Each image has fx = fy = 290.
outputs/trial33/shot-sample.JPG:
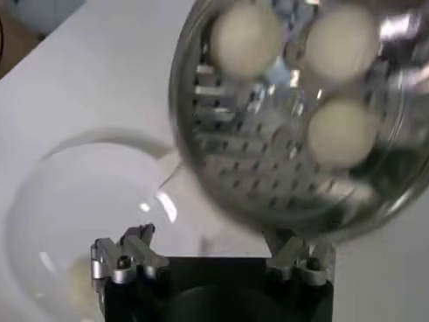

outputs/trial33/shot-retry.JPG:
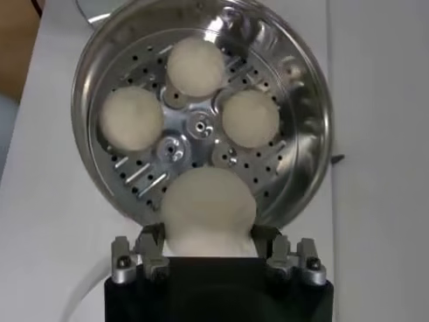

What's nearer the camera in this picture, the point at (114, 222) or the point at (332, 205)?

the point at (114, 222)

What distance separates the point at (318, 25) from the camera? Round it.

26in

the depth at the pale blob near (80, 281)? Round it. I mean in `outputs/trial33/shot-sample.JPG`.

19in

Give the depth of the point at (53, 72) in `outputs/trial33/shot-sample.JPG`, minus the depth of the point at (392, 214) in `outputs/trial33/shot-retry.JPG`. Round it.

-8in

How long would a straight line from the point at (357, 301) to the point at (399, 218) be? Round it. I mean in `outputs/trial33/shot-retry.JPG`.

8in

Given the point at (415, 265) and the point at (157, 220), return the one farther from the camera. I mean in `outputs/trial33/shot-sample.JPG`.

the point at (415, 265)

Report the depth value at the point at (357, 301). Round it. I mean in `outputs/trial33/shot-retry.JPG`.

22in

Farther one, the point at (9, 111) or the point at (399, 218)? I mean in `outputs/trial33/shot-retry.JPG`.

the point at (9, 111)

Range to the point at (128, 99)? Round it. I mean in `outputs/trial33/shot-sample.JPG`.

18in

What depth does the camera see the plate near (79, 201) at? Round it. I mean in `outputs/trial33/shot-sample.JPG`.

18in

